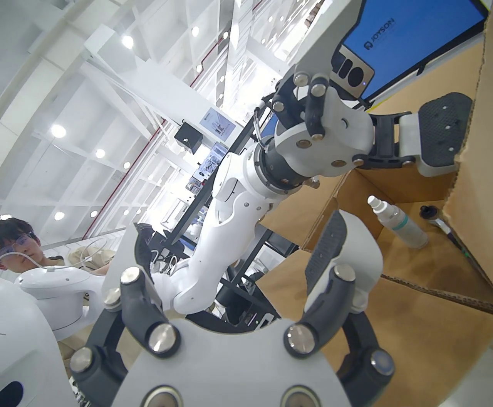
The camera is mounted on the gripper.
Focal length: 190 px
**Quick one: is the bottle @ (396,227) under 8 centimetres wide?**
Yes

